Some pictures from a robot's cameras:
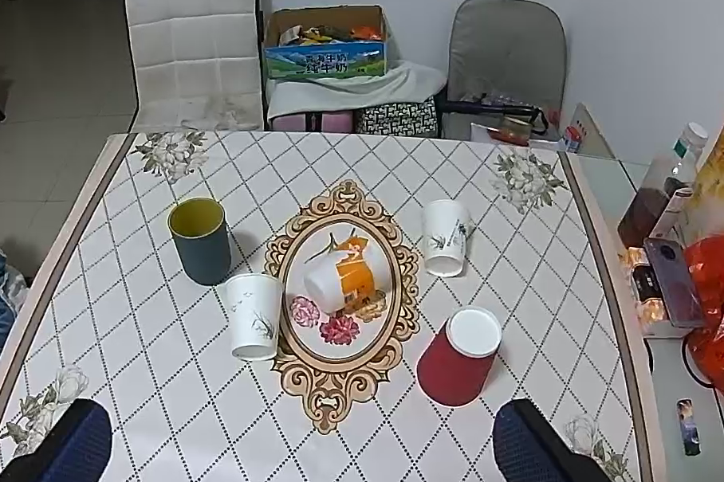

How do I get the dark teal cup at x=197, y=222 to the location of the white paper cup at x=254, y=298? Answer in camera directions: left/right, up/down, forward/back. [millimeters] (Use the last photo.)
80 millimetres right, 93 millimetres down and 53 millimetres back
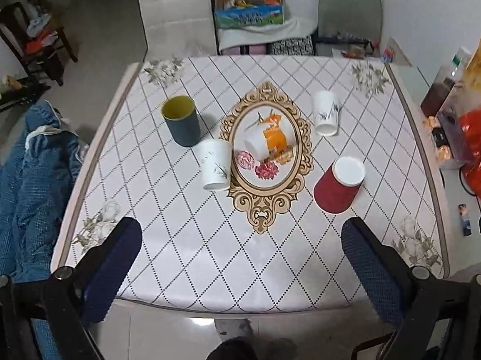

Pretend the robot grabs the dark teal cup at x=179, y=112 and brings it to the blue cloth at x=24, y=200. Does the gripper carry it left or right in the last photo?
Left
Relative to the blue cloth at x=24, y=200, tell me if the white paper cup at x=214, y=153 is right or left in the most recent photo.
Right
